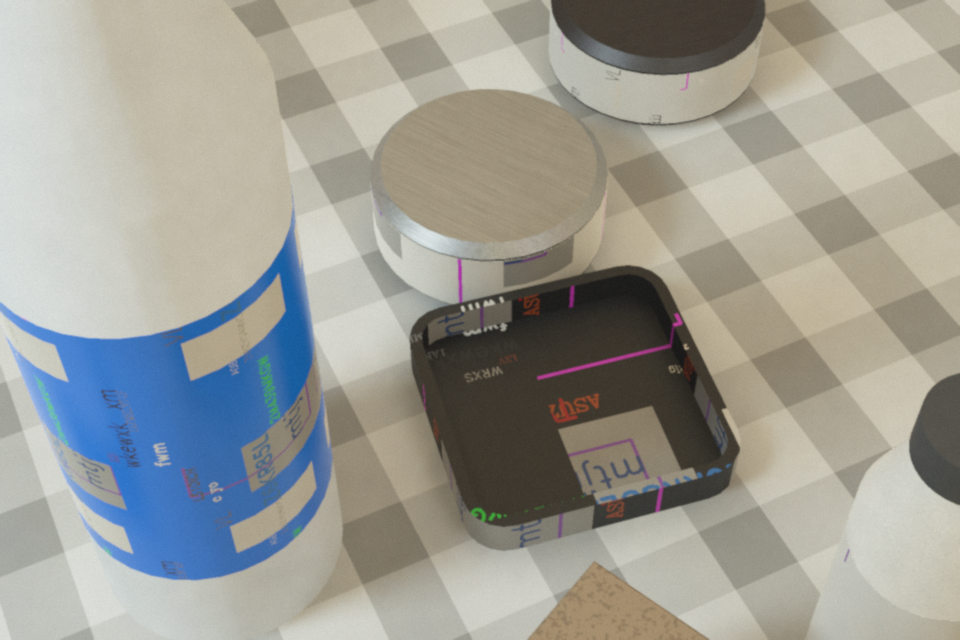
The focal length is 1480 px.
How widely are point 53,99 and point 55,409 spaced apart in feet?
0.330

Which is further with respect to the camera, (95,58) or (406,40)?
(406,40)

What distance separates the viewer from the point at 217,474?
1.243ft

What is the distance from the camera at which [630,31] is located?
569 millimetres

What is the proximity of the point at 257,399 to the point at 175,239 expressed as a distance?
6.7 cm

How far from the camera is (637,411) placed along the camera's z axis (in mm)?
496

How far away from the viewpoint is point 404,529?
1.548 ft

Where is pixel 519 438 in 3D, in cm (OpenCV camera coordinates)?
(1.3, 3.9, 49.0)

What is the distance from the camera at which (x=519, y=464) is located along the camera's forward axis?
0.483 metres

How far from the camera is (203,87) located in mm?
303

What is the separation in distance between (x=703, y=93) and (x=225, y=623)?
0.904 ft

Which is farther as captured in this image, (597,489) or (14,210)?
(597,489)

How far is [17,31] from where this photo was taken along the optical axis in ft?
0.930

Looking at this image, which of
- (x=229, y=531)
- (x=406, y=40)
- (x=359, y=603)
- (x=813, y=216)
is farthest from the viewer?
(x=406, y=40)

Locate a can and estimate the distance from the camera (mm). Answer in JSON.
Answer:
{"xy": [487, 194], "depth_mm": 516}

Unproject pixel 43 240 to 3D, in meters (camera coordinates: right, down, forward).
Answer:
(-0.090, -0.016, 0.306)

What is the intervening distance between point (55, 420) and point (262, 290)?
0.224 ft

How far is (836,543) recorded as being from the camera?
0.467 metres
